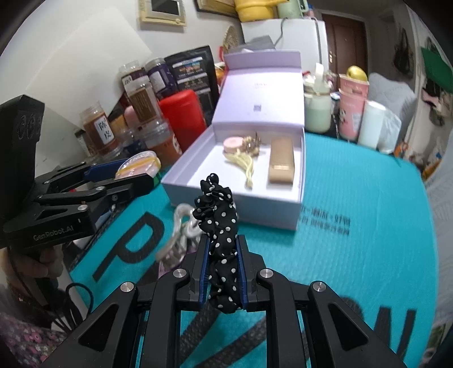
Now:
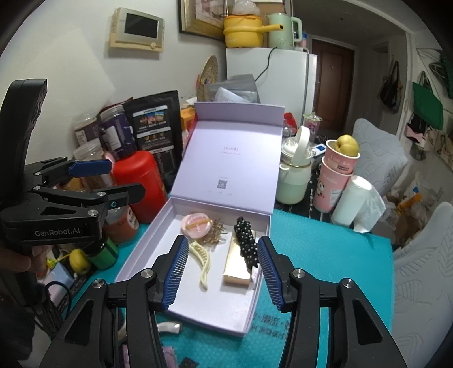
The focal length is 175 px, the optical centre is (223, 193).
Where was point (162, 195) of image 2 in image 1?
[204, 125]
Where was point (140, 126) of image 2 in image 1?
[180, 74]
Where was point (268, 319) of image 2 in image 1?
[317, 212]
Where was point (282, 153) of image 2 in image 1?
[304, 85]
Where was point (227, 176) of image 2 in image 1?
[260, 102]
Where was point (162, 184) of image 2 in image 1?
[203, 117]
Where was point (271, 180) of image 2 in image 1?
[298, 102]
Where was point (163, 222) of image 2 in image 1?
[207, 143]
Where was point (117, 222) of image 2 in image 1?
[164, 142]
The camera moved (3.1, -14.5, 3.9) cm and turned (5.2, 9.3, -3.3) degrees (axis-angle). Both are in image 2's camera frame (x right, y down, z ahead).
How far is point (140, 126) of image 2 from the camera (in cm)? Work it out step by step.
Same point in image 1: (180, 74)
Lens distortion: too large to triangulate
Depth by eye: about 36.2 cm
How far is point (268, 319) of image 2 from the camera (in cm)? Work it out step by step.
Same point in image 1: (317, 212)
Lens distortion: too large to triangulate
Depth by eye: about 22.2 cm
